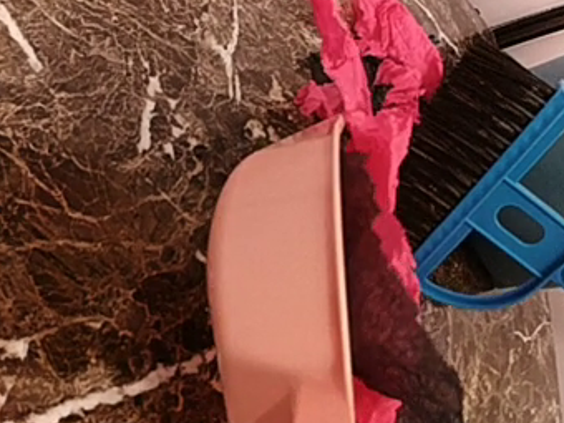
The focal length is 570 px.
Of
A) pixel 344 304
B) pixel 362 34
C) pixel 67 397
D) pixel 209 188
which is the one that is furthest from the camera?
pixel 362 34

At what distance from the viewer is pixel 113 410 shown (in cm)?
18.8

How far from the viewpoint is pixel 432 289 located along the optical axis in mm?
234

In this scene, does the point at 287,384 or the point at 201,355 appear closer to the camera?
the point at 287,384

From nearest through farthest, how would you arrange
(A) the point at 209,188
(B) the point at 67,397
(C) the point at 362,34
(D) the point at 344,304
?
(D) the point at 344,304 < (B) the point at 67,397 < (A) the point at 209,188 < (C) the point at 362,34

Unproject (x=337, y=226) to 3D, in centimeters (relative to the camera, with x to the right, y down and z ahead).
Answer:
(1.2, 0.3, 12.1)

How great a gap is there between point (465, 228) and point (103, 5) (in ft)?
0.58

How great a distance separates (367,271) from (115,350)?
0.10m

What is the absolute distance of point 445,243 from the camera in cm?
21.5

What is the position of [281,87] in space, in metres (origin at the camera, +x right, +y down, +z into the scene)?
(-0.001, -0.071, 0.321)

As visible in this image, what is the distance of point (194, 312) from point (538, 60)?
2.810ft

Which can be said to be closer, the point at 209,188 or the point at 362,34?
the point at 209,188

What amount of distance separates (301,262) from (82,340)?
0.10 meters

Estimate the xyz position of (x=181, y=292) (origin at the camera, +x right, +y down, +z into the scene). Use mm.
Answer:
(-41, 33, 228)

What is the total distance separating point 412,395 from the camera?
13.3 cm

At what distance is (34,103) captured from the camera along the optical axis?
7.55 inches

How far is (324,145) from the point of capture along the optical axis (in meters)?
0.13

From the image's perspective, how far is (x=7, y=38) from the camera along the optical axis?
0.615ft

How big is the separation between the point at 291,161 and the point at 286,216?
1.5cm

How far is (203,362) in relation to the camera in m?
0.23

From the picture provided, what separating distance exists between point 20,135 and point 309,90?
17.3cm

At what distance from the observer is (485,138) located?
0.618ft

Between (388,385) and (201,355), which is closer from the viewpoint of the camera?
(388,385)
